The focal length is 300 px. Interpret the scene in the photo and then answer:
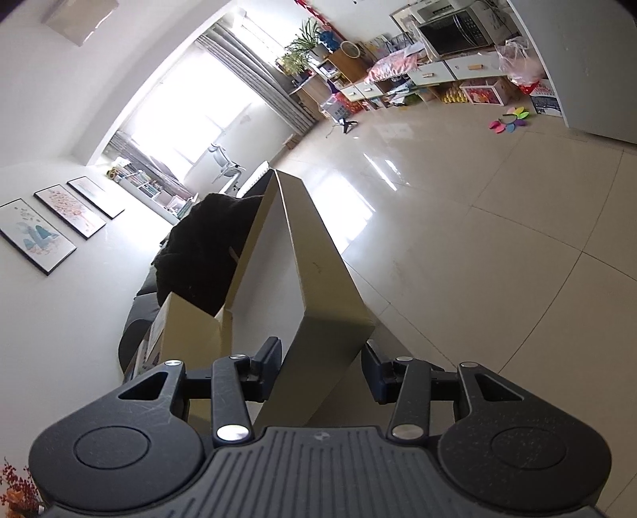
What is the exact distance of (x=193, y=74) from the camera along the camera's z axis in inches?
136.90

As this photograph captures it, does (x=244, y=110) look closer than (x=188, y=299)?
No

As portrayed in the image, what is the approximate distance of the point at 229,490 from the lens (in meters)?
0.04

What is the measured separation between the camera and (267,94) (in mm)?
3948

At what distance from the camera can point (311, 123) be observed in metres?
4.34

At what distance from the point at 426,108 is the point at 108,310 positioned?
2.79 m

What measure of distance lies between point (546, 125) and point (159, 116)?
475.3cm

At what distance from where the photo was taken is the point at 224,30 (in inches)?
128.31

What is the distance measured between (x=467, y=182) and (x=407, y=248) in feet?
1.54

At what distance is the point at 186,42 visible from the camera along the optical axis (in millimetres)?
2586

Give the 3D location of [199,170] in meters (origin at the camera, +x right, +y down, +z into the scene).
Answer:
(-1.954, -1.670, 4.270)

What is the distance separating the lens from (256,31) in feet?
10.39

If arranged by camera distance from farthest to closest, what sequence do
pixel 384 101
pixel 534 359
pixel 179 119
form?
pixel 179 119
pixel 384 101
pixel 534 359

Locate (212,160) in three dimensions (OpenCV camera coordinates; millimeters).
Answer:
(-1728, -1820, 4248)

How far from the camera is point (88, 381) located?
1.02 m

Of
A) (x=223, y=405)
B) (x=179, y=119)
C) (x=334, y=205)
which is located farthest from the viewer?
(x=179, y=119)

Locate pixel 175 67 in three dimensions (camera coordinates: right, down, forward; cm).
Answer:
(-223.6, -318.3, 331.0)

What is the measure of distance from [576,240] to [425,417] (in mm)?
1108

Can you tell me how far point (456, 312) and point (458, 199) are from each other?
0.61 metres

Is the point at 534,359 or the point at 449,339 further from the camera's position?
the point at 449,339

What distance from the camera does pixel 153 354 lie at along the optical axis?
1.326 ft

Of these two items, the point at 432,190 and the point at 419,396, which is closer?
the point at 419,396

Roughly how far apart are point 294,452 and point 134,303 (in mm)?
2051
